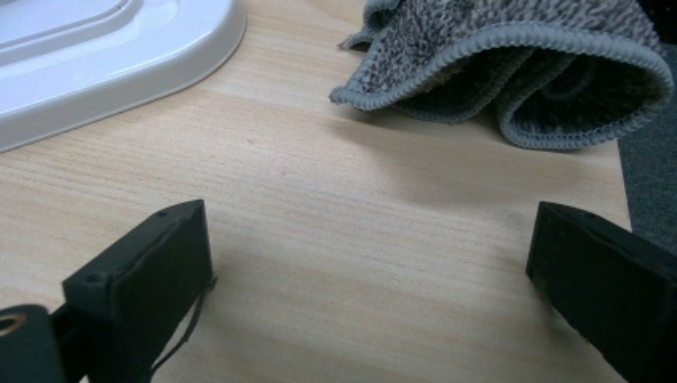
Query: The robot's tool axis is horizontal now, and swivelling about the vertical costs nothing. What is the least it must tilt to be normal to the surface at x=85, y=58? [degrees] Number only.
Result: 89
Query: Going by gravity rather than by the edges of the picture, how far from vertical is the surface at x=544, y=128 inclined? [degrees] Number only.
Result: 71
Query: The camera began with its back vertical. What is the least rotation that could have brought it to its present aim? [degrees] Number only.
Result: 62
